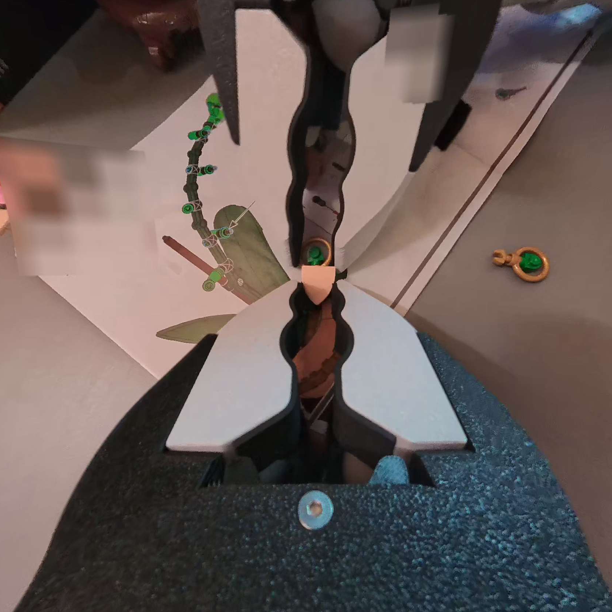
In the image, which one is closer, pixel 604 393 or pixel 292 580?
pixel 292 580

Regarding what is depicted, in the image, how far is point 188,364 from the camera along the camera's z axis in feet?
0.28

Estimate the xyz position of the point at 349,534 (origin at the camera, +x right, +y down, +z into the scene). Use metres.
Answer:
(0.007, 0.036, 0.046)

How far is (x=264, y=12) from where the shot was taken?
3.79 inches

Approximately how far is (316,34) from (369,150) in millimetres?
54

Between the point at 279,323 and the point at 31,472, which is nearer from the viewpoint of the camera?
the point at 279,323

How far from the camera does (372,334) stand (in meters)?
0.09

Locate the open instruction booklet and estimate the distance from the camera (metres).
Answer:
(116, 295), 0.148 metres

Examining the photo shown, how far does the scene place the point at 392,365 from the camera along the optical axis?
8.2 cm

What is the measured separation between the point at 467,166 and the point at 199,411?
0.589ft

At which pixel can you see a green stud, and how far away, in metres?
(527,265), 0.142 metres

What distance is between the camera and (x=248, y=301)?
5.76 inches

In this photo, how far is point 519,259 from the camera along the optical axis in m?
0.14

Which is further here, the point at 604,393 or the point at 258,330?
the point at 604,393

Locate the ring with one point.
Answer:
[316,253]

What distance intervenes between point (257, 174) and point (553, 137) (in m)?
0.18

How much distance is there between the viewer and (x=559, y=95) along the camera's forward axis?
0.579 feet

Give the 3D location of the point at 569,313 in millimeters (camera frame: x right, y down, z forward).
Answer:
(130, 4, 142)

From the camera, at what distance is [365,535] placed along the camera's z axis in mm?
46

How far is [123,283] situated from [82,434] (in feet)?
0.23
